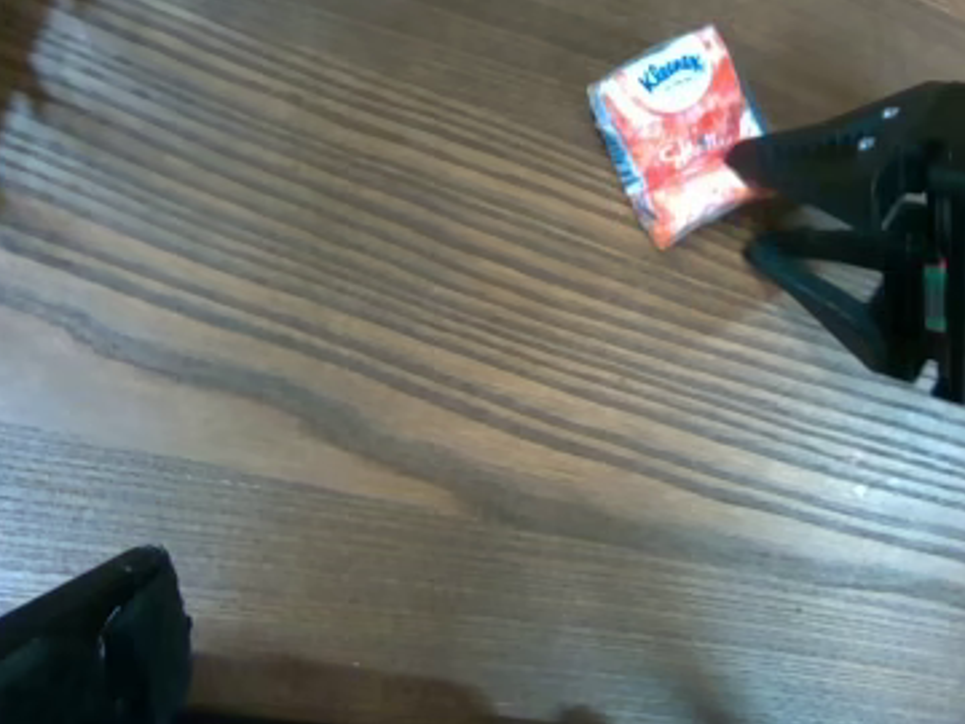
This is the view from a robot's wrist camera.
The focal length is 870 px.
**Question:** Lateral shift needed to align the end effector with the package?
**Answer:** 0.026 metres right

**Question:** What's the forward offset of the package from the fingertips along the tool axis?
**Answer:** 0.253 metres

